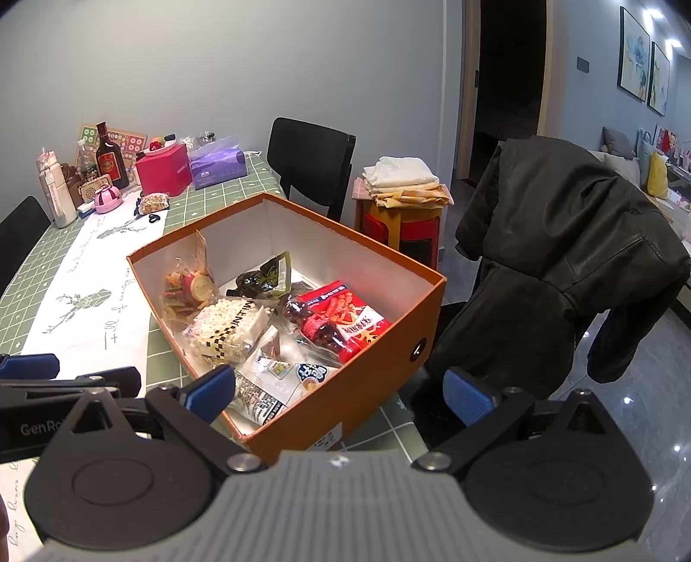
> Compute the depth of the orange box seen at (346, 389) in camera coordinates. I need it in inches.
9.0 in.
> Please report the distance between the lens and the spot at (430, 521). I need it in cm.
3.8 cm.
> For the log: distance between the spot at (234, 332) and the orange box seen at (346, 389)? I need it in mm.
149 mm.
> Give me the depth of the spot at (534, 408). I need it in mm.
77 mm.
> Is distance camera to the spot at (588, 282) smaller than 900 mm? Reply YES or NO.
YES.
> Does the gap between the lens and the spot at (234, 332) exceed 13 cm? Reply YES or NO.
YES.
